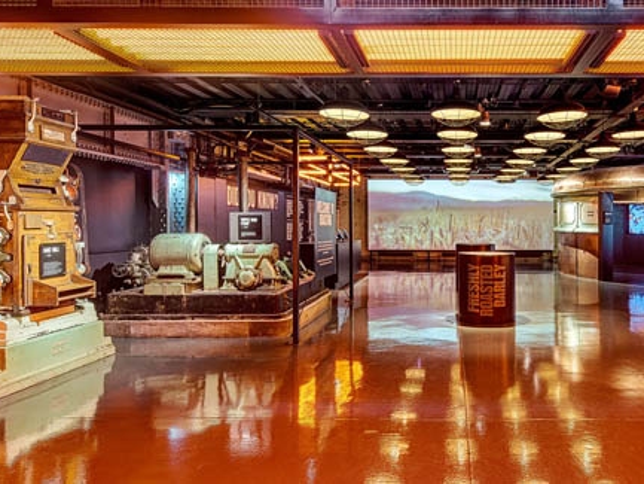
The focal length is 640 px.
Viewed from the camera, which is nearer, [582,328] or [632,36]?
[632,36]

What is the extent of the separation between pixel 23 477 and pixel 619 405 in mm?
3618

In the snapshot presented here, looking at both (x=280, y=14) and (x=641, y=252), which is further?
(x=641, y=252)

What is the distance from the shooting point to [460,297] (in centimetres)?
838

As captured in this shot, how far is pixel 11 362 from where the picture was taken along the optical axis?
580cm

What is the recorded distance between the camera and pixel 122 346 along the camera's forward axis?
779 centimetres

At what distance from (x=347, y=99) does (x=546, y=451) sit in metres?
7.76

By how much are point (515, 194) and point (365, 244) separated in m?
5.33

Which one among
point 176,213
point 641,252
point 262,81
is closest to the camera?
point 262,81

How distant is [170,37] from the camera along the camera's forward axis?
3515 millimetres

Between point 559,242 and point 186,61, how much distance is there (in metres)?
15.3

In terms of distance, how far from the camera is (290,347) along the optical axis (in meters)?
7.19

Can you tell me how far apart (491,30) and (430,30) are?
29 centimetres

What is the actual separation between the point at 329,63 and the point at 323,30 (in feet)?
2.60

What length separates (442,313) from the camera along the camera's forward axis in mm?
9553

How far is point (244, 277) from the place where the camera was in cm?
840

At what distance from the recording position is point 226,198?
14.4 metres

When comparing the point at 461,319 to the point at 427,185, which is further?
the point at 427,185

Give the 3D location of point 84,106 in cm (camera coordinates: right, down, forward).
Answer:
(-329, -196, 1034)

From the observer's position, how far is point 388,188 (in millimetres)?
21459

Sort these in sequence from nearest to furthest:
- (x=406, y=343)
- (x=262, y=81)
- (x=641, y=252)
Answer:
(x=406, y=343) → (x=262, y=81) → (x=641, y=252)

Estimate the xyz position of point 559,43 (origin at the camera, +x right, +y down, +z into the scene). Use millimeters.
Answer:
(1248, -1048, 3191)

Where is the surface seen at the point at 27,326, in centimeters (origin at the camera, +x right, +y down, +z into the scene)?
(-237, 71, 610)
